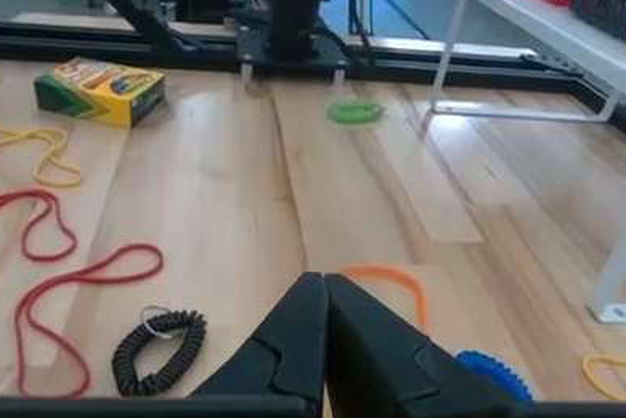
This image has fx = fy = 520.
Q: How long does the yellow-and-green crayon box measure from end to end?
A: 11.2 cm
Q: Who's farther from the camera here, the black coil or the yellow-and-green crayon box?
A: the yellow-and-green crayon box
